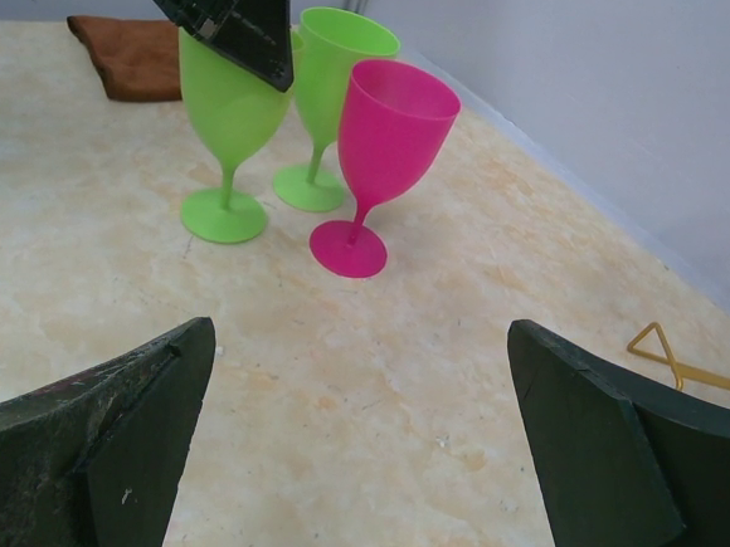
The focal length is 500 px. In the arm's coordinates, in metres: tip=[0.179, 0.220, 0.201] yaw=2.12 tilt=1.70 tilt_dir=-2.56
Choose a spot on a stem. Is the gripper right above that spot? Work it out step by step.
Stem: at (319, 150)
Spot straight below the gripper: (261, 542)
Gap right in the image ≈ -0.006 m, after correcting for the viewing angle (in raw pixels, the point is right of the landing spot)
Gap up in the image ≈ 0.320 m
Image right, in the arm's axes = (cos(yaw), sin(yaw)) = (cos(2.12), sin(2.12)) = (-0.522, 0.853)
Image up, in the arm's axes = (-sin(yaw), cos(yaw)) = (-0.853, -0.522)
Move = gap right * image right + gap up * image up = -0.006 * (-0.522, 0.853) + 0.320 * (-0.853, -0.522) = (-0.270, -0.172) m
Goal = tip + move = (0.179, 0.220) + (-0.270, -0.172) = (-0.091, 0.048) m
Length of the move = sqrt((-0.270)^2 + (-0.172)^2) = 0.320 m
Lined up (within 0.02 m)? 0.320 >= 0.02, so no
